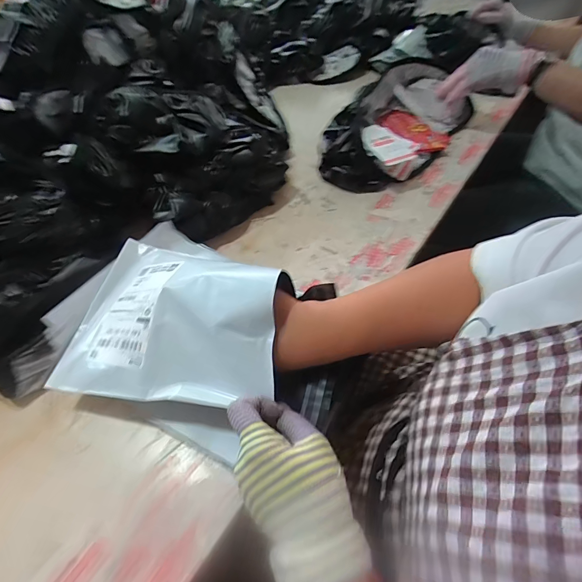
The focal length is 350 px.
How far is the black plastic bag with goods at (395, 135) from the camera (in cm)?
70.3
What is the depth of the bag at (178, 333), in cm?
38.3
